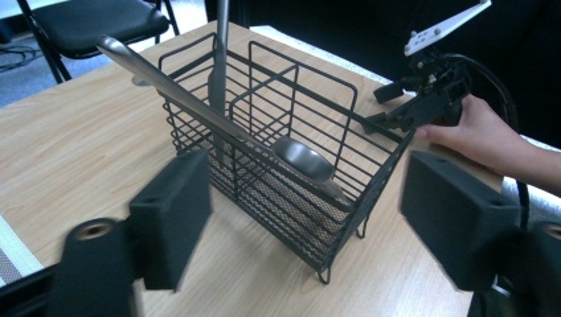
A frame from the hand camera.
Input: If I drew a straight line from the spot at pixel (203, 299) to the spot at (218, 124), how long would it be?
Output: 15.9 cm
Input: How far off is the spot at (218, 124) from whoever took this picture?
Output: 18.6 cm
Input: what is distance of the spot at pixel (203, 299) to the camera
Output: 24.8 cm
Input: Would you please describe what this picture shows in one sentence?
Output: A black wire basket holding long-handled metal utensils stands on a light wood-look table, with a person's hand holding a black device at the right and dark gripper jaws in the foreground.
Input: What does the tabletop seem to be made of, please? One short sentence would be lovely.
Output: The tabletop seems to be made of light-coloured wood.
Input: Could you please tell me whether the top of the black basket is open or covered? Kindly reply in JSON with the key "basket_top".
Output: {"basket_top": "open"}
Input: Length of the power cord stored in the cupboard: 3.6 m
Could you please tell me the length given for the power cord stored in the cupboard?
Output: 3.6 m
